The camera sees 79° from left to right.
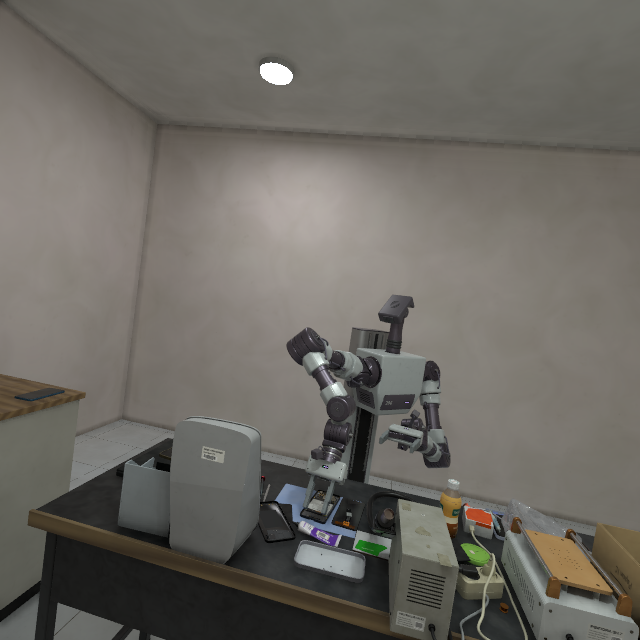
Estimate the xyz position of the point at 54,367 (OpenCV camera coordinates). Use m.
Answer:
(-1.905, 0.341, 2.772)

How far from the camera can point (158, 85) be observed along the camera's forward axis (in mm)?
2762

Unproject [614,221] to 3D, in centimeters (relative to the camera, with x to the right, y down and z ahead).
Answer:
(209.9, -70.2, 275.4)

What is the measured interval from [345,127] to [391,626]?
10.102ft

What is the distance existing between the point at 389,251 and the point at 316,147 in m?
1.052

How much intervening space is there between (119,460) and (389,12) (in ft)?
10.381

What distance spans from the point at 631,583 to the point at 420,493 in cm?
232.1

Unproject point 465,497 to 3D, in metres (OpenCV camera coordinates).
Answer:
(1.123, 1.370, 2.981)

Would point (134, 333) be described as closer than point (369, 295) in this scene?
No

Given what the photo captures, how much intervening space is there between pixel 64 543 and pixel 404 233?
108.54 inches

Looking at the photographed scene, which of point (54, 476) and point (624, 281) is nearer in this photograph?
point (54, 476)

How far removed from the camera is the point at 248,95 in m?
2.721

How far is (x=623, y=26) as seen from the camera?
5.491 feet

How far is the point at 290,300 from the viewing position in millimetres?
3235

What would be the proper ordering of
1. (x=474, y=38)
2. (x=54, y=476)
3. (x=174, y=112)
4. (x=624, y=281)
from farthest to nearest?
(x=174, y=112) → (x=624, y=281) → (x=474, y=38) → (x=54, y=476)

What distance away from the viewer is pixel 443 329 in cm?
299.7

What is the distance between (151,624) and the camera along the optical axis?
87.7cm

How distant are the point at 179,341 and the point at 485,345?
2562 millimetres

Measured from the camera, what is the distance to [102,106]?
284.1 centimetres

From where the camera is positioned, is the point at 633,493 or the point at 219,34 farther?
the point at 633,493

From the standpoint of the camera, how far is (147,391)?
3.516 metres

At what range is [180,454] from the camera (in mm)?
814

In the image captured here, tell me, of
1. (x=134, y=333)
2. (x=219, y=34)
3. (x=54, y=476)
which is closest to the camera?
(x=54, y=476)
